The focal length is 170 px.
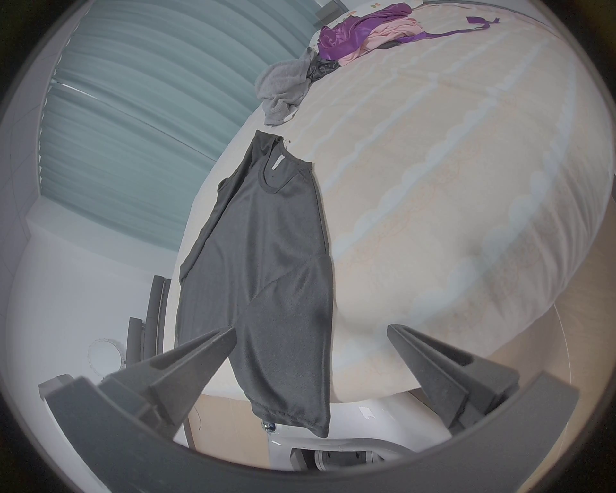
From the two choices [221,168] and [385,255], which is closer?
[385,255]

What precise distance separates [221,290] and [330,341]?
0.223 metres

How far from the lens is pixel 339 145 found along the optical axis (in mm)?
187

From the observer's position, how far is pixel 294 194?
205 mm

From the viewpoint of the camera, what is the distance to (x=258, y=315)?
169 millimetres

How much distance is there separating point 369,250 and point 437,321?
6.8 cm

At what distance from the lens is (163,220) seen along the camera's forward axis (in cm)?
169.7

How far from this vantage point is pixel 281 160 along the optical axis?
27.0cm

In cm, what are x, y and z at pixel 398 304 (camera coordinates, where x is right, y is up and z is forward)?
(5.8, -3.7, 9.5)

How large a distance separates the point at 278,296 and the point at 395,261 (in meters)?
0.111

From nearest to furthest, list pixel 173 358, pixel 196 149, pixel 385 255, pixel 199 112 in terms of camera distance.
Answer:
pixel 173 358, pixel 385 255, pixel 199 112, pixel 196 149

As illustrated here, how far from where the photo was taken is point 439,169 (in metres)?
0.099

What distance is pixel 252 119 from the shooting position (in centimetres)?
78.0

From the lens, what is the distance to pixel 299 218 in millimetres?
183

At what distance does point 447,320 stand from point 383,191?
106mm

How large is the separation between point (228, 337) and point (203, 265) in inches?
14.48

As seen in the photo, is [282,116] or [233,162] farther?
[233,162]

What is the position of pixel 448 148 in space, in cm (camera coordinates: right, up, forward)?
(11.4, 7.9, 9.5)

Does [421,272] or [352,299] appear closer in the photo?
[421,272]

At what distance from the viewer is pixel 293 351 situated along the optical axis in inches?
5.17

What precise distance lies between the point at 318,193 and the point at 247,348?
195 millimetres

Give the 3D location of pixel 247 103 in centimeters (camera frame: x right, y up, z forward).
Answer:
(-51.4, 122.8, 110.4)

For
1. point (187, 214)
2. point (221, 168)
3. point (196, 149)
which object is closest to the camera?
point (221, 168)
